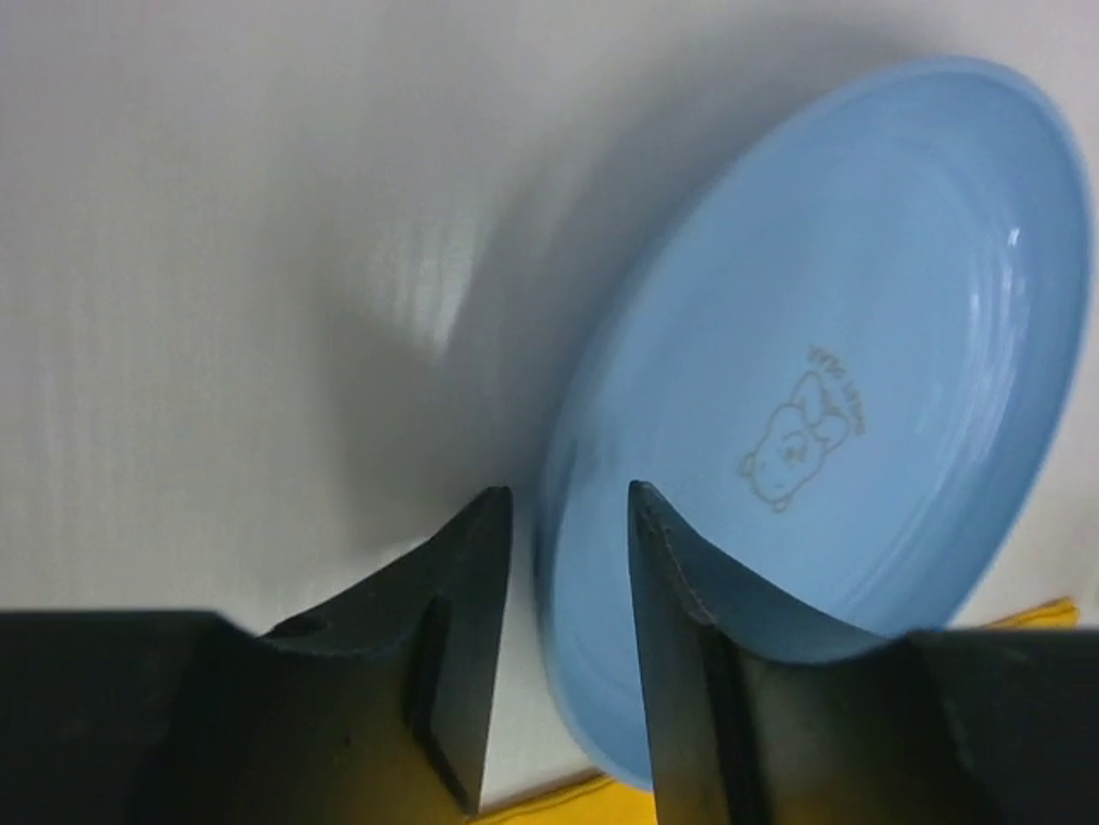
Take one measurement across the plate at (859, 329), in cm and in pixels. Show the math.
Real span ≈ 21.9 cm
Edges: (588, 751), (1036, 90)
Span in pixels = √((1036 - 588)² + (751 - 90)²) = 799 px
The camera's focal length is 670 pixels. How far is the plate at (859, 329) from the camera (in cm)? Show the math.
Depth = focal length · real span / span in pixels = 670 · 21.9 / 799 = 18.4 cm
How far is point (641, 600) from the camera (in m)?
0.117
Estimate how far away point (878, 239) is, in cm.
17.9
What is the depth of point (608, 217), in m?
0.138
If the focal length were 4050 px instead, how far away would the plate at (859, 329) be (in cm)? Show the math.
Depth = focal length · real span / span in pixels = 4050 · 21.9 / 799 = 111.0 cm
